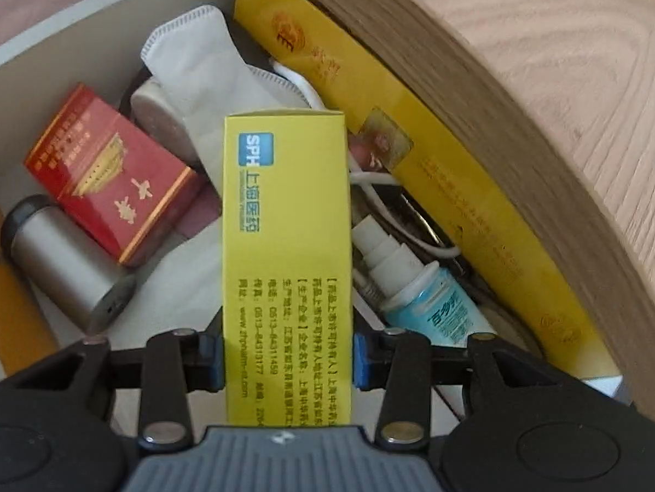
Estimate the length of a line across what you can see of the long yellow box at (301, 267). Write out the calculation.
Physical size ~ 3.5 cm
Opposite edges: (222, 269), (350, 267)
Apparent size = sqrt((350 - 222)**2 + (269 - 267)**2) = 128 px
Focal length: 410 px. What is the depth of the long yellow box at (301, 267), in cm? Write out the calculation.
Depth = focal length * physical size / apparent size = 410 * 3.5 / 128 = 11.2 cm
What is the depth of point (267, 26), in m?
0.188
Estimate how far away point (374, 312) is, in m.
0.178
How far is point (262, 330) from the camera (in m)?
0.107
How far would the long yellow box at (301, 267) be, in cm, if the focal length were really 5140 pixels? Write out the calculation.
Depth = focal length * physical size / apparent size = 5140 * 3.5 / 128 = 140.5 cm
